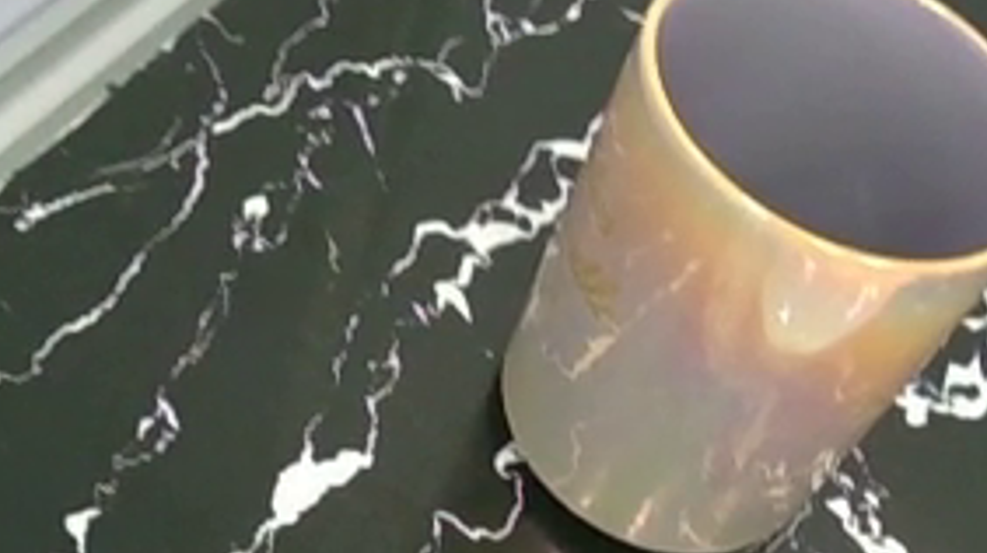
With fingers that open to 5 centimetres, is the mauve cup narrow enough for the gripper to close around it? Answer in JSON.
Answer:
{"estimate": false}
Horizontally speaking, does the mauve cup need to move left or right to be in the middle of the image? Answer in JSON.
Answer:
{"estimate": "left"}
